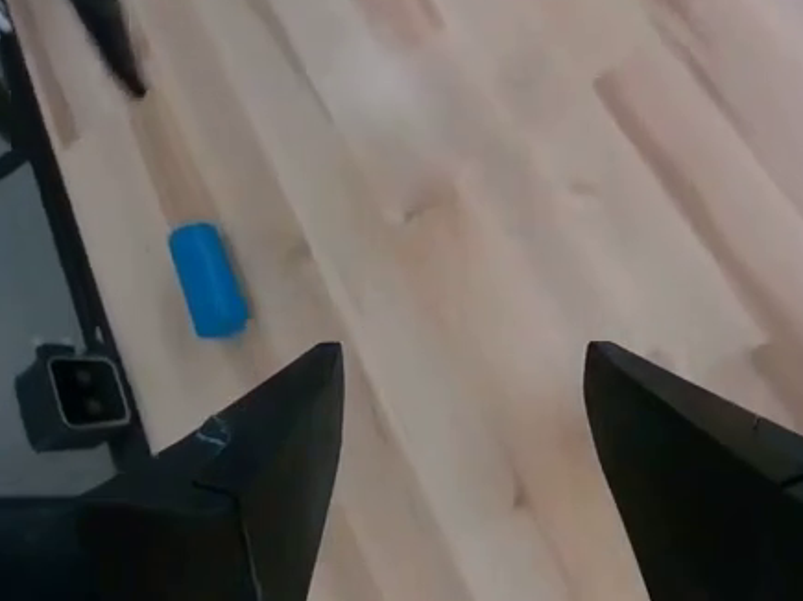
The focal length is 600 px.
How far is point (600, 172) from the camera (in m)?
0.305
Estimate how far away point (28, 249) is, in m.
0.406
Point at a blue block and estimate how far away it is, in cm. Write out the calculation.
Pixel: (216, 305)
Endpoints: (190, 225), (227, 335)
Size in pixels = √((227 − 190)² + (335 − 225)²) = 116 px
Physical size ≈ 6.7 cm
Depth = focal length × physical size / size in pixels = 600 × 6.7 / 116 = 34.7 cm
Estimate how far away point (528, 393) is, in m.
0.294
